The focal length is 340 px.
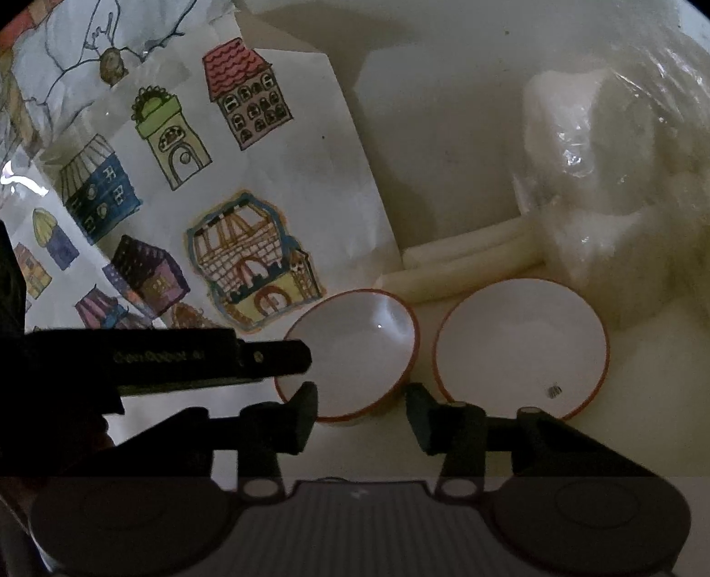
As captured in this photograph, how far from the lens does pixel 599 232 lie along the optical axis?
0.424 feet

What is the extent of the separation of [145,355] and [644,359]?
23.7 cm

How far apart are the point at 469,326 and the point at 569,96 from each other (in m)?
0.12

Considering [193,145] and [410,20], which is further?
[193,145]

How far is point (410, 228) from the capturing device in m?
0.23

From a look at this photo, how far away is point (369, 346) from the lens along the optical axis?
22.1cm

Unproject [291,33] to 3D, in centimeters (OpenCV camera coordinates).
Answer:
(-3.4, -13.5, 14.0)

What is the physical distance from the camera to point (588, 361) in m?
0.13

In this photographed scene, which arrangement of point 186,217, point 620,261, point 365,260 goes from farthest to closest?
1. point 365,260
2. point 186,217
3. point 620,261

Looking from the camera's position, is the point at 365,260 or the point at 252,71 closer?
the point at 252,71

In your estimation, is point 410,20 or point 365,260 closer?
point 410,20

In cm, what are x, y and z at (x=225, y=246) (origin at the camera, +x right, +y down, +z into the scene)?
(-8.6, -2.8, 21.3)

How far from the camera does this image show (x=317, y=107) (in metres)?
0.17

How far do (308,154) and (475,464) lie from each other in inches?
6.97

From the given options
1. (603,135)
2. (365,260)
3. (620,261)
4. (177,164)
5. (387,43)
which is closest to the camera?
(603,135)

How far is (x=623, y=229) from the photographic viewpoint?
12.2 cm

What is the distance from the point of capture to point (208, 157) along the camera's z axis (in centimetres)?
17.5

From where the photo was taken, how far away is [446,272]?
0.22 meters

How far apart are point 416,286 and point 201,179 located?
0.511ft

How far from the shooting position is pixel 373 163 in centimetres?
19.6

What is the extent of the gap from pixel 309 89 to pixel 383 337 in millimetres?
159

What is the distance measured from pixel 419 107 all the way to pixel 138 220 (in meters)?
0.19

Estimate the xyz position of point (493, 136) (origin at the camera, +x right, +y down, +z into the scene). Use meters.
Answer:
(0.088, -0.099, 0.189)
